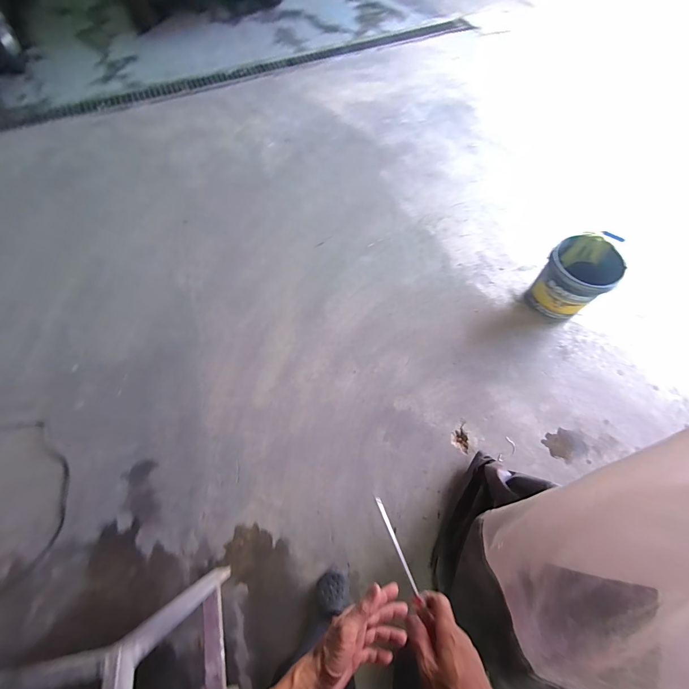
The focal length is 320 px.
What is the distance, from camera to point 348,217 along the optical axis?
212.3 centimetres

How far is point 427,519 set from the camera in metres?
1.263

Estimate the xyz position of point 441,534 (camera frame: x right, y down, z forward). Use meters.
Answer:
(0.376, 0.737, 1.228)

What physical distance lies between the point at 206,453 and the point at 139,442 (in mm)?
326

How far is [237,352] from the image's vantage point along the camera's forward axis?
5.280 feet

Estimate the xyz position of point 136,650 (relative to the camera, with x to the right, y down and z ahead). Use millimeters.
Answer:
(-399, 585, 606)

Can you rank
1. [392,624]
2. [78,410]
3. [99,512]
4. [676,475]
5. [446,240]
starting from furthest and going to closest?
[446,240], [78,410], [99,512], [392,624], [676,475]

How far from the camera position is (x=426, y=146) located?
7.902 ft

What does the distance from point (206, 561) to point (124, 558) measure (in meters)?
0.354

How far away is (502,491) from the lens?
3.294 ft

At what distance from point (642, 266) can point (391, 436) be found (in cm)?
170.6

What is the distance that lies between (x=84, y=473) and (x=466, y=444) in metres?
1.637

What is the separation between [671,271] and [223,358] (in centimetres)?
234.0

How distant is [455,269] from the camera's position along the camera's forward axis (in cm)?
184.9

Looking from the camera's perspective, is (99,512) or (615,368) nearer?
(99,512)

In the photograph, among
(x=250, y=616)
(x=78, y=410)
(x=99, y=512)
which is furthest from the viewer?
(x=78, y=410)

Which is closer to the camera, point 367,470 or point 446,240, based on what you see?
point 367,470

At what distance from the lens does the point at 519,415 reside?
1434 mm

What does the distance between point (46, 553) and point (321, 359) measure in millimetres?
1364

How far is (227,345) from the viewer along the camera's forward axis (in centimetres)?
163.1

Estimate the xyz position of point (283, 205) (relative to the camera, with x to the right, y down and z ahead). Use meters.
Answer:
(-0.414, -0.946, 2.160)

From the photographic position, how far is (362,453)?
1.382 meters

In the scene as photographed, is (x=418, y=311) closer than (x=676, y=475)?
No
